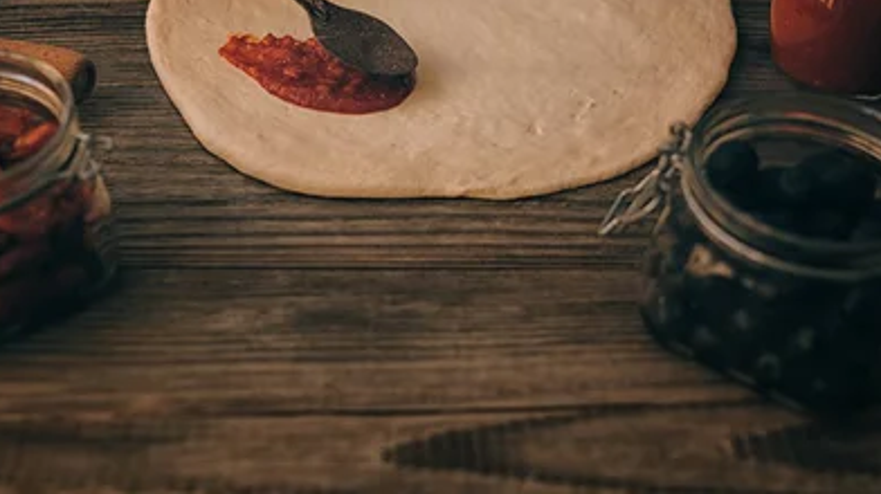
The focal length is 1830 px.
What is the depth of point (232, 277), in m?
0.807
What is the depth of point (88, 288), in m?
0.786
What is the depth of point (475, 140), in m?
0.875
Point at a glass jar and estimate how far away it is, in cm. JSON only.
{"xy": [794, 248], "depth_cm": 70.1}
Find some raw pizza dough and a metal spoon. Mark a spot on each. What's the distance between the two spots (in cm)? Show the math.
Raw pizza dough: at (479, 23), depth ≈ 96.7 cm
Metal spoon: at (322, 12), depth ≈ 93.3 cm
Gap across the image ≈ 8.4 cm
Depth gap = 96.7 − 93.3 = 3.4 cm
Straight-line distance = √(gap across the image² + depth gap²) = √(8.4² + 3.4²) = 9.1 cm
